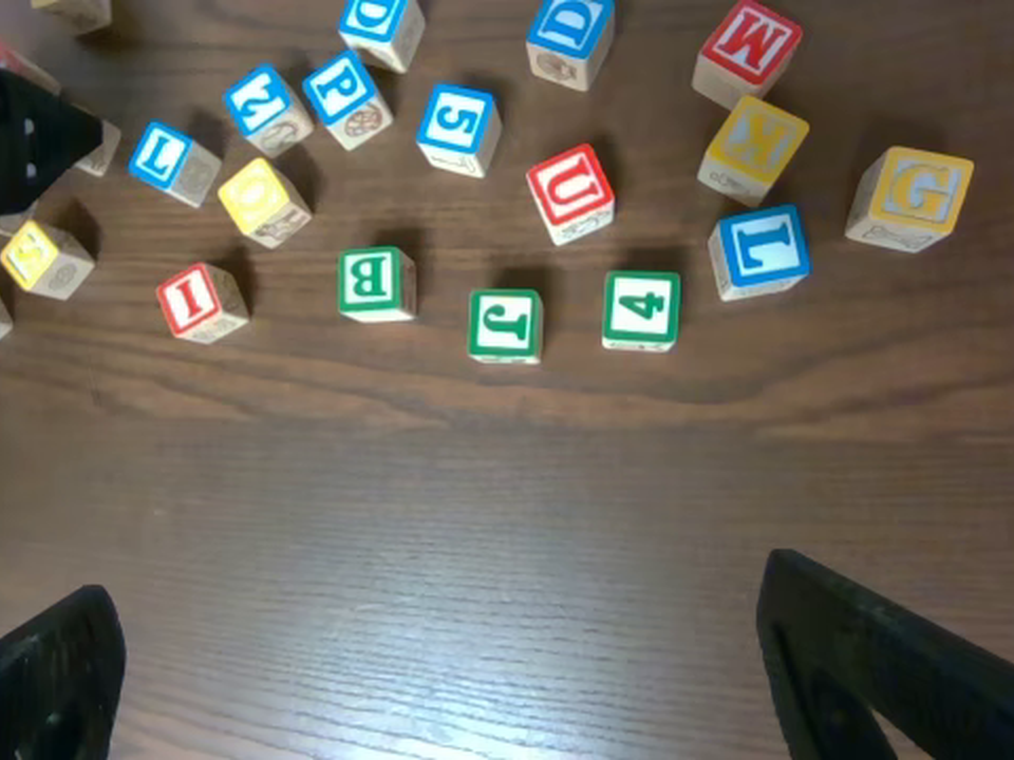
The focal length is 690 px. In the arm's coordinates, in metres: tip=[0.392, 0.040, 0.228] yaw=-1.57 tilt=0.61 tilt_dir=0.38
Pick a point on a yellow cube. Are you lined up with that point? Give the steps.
Yellow cube: at (915, 182)
Spot straight below the gripper: (546, 517)
Gap right in the picture ≈ 0.147 m
Gap up in the picture ≈ 0.134 m
Picture right, in the arm's axes = (cos(yaw), sin(yaw)) = (cos(-1.57), sin(-1.57)) = (0.001, -1.000)
Picture up, in the arm's axes = (-sin(yaw), cos(yaw)) = (1.000, 0.001)
Move = gap right * picture right + gap up * picture up = 0.147 * (0.001, -1.000) + 0.134 * (1.000, 0.001) = (0.134, -0.147) m
New position = tip + move = (0.392, 0.040) + (0.134, -0.147) = (0.526, -0.107) m
Length of the move = sqrt(0.134^2 + (-0.147)^2) = 0.199 m
Lined up (within 0.02 m)? 0.199 >= 0.02, so no
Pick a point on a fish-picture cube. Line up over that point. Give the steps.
Fish-picture cube: at (459, 127)
Spot straight below the gripper: (546, 517)
Gap right in the picture ≈ -0.034 m
Gap up in the picture ≈ 0.178 m
Picture right, in the arm's axes = (cos(yaw), sin(yaw)) = (cos(-1.57), sin(-1.57)) = (0.001, -1.000)
Picture up, in the arm's axes = (-sin(yaw), cos(yaw)) = (1.000, 0.001)
Move = gap right * picture right + gap up * picture up = -0.034 * (0.001, -1.000) + 0.178 * (1.000, 0.001) = (0.178, 0.034) m
New position = tip + move = (0.392, 0.040) + (0.178, 0.034) = (0.570, 0.074) m
Length of the move = sqrt(0.178^2 + 0.034^2) = 0.181 m
Already lined up (within 0.02 m)? 0.181 >= 0.02, so no
